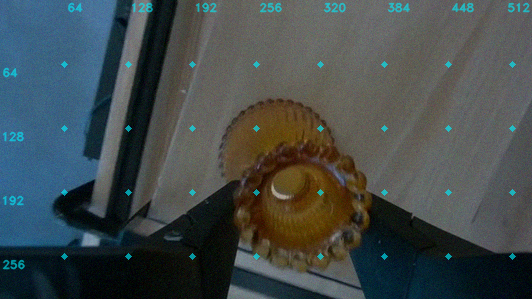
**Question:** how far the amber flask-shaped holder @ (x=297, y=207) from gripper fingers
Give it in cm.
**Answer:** 2.2 centimetres

